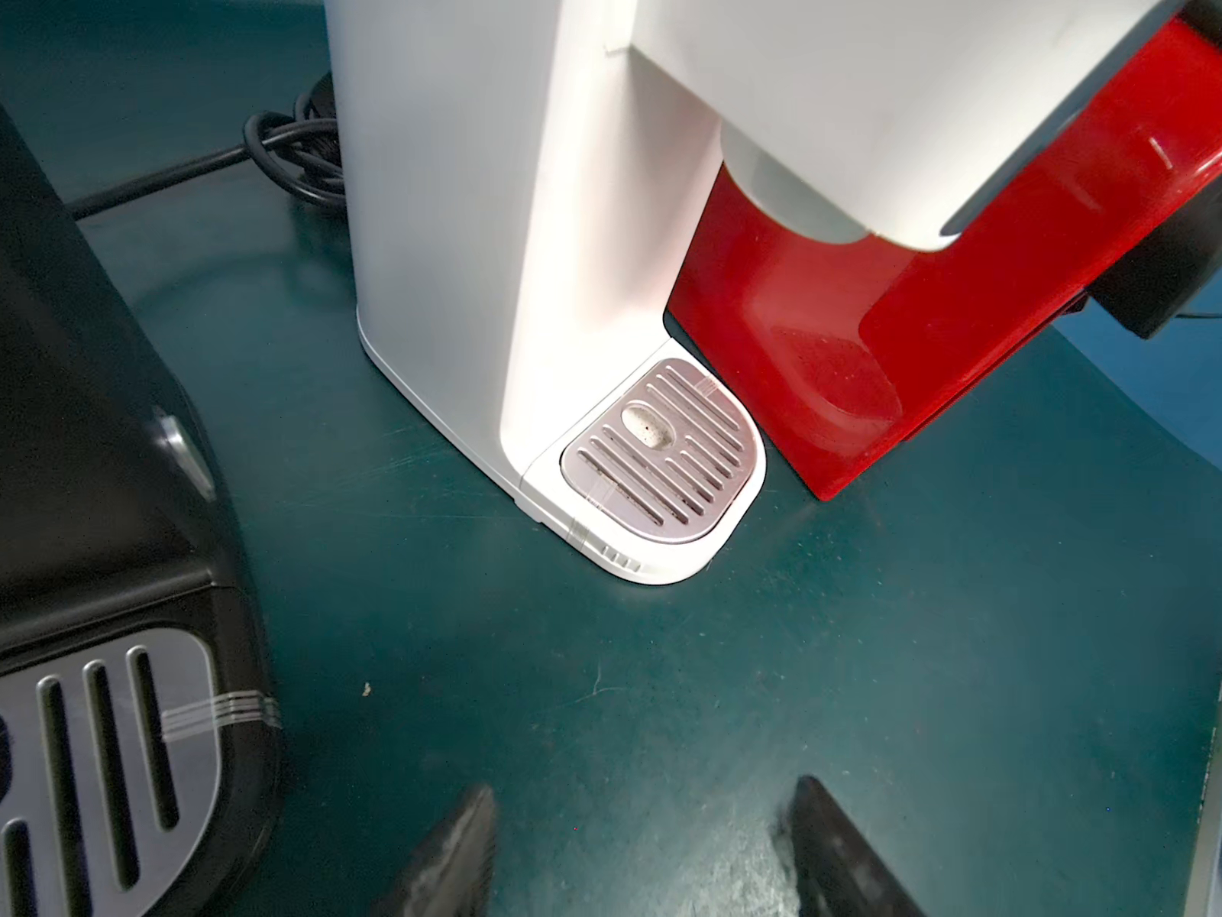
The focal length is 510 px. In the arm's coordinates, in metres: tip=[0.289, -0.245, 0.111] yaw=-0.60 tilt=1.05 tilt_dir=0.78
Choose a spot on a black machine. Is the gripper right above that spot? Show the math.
Black machine: at (37, 398)
Spot straight below the gripper: (552, 781)
Error right in the picture ≈ -0.126 m
Error up in the picture ≈ 0.059 m
Picture right, in the arm's axes = (cos(yaw), sin(yaw)) = (cos(-0.60), sin(-0.60)) = (0.825, -0.565)
Picture up, in the arm's axes = (-sin(yaw), cos(yaw)) = (0.565, 0.825)
Move = error right × picture right + error up × picture up = -0.126 × (0.825, -0.565) + 0.059 × (0.565, 0.825) = (-0.071, 0.120) m
Goal = tip + move = (0.289, -0.245) + (-0.071, 0.120) = (0.218, -0.125) m
Length of the move = √((-0.071)² + 0.120²) = 0.139 m
Lined up (within 0.02 m)? 0.139 ≥ 0.02, so no
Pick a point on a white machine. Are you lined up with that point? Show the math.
White machine: at (551, 237)
Spot straight below the gripper: (552, 781)
Error right in the picture ≈ -0.030 m
Error up in the picture ≈ 0.118 m
Picture right, in the arm's axes = (cos(yaw), sin(yaw)) = (cos(-0.60), sin(-0.60)) = (0.825, -0.565)
Picture up, in the arm's axes = (-sin(yaw), cos(yaw)) = (0.565, 0.825)
Move = error right × picture right + error up × picture up = -0.030 × (0.825, -0.565) + 0.118 × (0.565, 0.825) = (0.042, 0.114) m
Goal = tip + move = (0.289, -0.245) + (0.042, 0.114) = (0.331, -0.131) m
Length of the move = √(0.042² + 0.114²) = 0.121 m
Lined up (within 0.02 m)? 0.121 ≥ 0.02, so no
